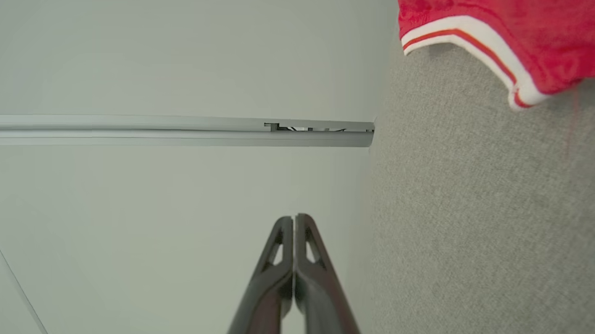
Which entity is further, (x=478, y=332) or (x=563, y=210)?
(x=478, y=332)

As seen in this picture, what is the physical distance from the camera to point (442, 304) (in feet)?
0.74

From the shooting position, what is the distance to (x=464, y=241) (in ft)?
0.68

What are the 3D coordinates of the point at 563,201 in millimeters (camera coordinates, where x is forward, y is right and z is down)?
(141, 124, 16)

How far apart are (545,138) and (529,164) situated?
0.60 inches

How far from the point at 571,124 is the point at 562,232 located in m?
0.05

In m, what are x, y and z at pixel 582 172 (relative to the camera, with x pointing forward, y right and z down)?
(0.134, 0.126, 0.002)

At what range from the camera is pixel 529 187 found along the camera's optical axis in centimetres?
16.2

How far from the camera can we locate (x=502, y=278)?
0.17 meters

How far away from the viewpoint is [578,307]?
127mm

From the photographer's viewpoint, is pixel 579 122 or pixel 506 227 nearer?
pixel 579 122

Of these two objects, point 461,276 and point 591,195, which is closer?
point 591,195

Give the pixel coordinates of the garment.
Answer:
[529, 5]

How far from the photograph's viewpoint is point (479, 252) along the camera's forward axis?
19.3 centimetres

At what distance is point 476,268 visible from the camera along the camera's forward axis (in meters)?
0.20

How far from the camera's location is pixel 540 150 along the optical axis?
158 mm

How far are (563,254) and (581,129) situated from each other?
58mm
